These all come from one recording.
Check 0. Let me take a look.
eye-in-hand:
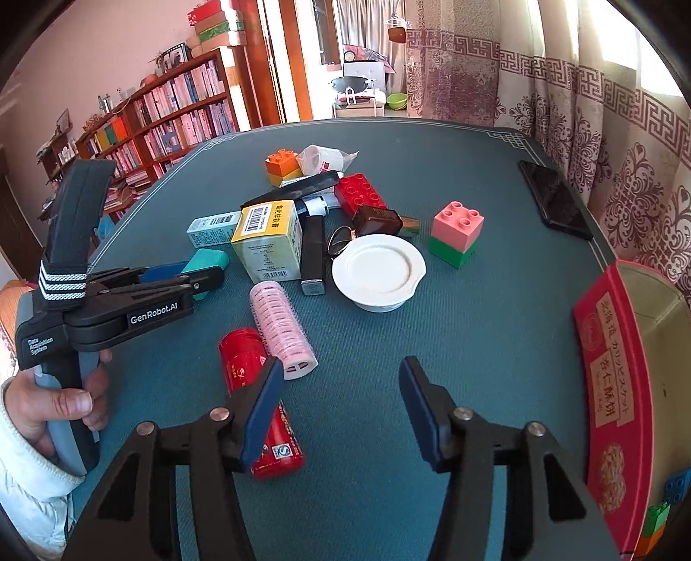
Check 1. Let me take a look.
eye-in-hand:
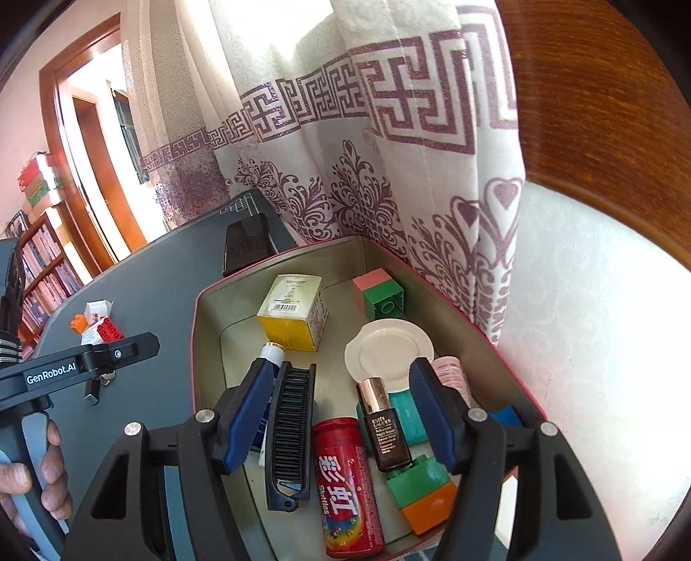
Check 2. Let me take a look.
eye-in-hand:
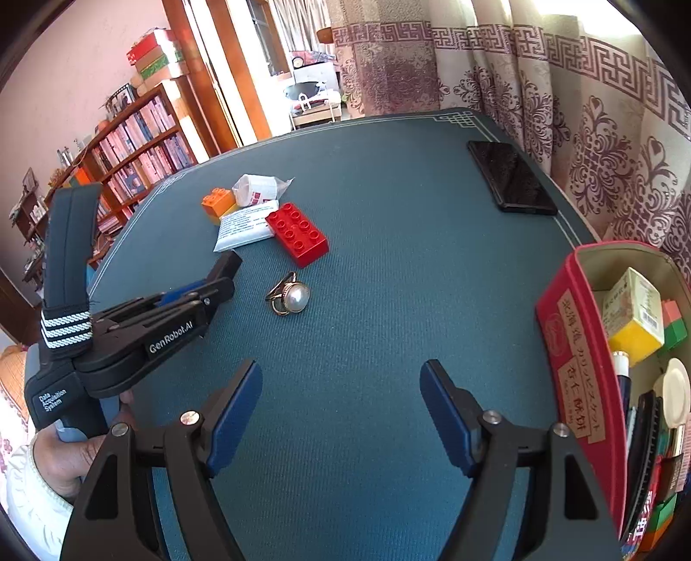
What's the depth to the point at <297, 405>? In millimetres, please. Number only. 165
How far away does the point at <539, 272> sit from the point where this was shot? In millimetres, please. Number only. 180
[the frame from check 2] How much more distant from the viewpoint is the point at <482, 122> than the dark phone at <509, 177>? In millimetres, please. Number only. 112
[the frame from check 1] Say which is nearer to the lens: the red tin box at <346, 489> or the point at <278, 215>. red tin box at <346, 489>
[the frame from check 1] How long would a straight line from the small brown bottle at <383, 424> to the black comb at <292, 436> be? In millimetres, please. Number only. 54
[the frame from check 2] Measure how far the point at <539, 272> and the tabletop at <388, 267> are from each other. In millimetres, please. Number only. 135
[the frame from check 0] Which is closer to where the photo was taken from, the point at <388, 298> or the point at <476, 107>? point at <388, 298>
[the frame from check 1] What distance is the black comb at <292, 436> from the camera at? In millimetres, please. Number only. 139
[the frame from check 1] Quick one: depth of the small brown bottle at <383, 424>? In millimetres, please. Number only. 139
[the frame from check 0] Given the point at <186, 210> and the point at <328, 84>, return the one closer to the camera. point at <186, 210>
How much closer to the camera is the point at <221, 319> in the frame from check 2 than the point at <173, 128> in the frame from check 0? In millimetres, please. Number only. 886
